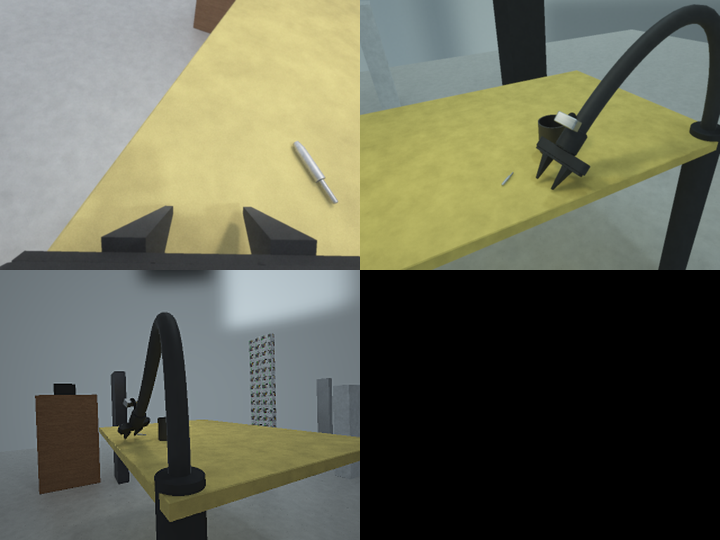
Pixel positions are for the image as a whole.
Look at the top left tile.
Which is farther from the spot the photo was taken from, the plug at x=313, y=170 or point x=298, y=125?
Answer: point x=298, y=125
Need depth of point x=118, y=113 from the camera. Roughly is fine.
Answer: 117 cm
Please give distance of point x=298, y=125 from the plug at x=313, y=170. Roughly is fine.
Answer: 5 cm
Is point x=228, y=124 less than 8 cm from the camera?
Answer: no
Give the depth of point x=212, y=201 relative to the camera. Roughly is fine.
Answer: 14 cm
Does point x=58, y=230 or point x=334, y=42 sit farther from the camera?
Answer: point x=58, y=230
